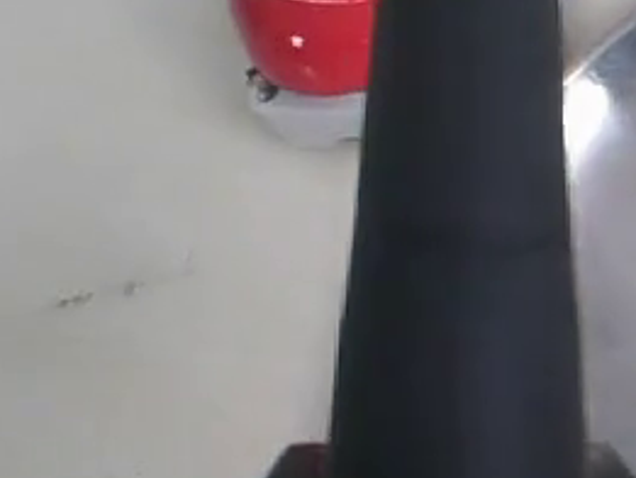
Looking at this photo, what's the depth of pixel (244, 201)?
The distance from the camera to pixel (244, 201) comes out to 37.2 cm.
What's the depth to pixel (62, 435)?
The camera is separated from pixel (62, 435) by 37.6 cm.
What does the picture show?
A long dark object fills much of the view over a pale, scuffed surface, with a shiny red rounded object on a light grey base behind it.
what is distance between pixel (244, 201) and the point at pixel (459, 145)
Going straight from pixel (244, 201) to the point at pixel (459, 145) covers 27.4 cm.
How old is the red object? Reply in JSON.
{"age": null, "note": "can't tell from the photo"}
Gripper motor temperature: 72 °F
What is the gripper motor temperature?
72 °F
